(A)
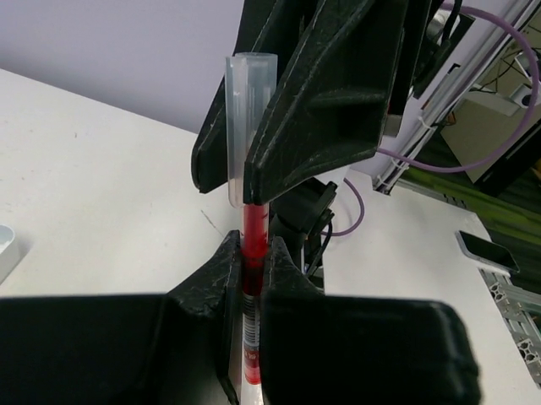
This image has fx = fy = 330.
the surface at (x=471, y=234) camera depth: 81 cm
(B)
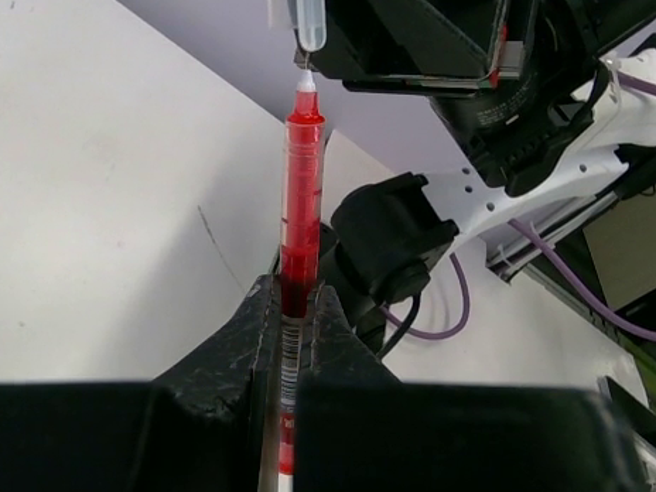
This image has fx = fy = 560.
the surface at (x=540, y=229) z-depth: 73 cm
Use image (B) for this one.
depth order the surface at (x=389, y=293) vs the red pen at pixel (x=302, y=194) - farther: the surface at (x=389, y=293)
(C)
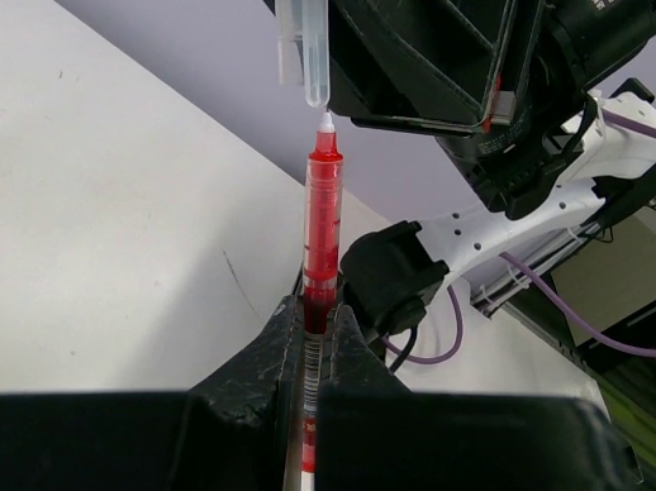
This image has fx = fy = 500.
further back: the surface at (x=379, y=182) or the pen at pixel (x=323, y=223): the surface at (x=379, y=182)
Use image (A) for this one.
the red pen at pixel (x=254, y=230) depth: 11 cm
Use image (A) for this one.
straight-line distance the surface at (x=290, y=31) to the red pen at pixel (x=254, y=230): 8 cm
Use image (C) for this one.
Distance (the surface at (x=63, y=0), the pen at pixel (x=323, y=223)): 71 cm
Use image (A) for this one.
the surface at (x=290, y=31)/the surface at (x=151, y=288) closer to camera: the surface at (x=290, y=31)
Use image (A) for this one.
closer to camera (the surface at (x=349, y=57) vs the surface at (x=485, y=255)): the surface at (x=349, y=57)
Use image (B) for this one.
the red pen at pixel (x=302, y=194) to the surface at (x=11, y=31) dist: 49 cm
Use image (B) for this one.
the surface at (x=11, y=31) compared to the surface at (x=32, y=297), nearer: the surface at (x=32, y=297)
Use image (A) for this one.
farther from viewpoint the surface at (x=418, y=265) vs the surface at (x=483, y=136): the surface at (x=483, y=136)
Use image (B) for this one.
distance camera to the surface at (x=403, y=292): 42 cm
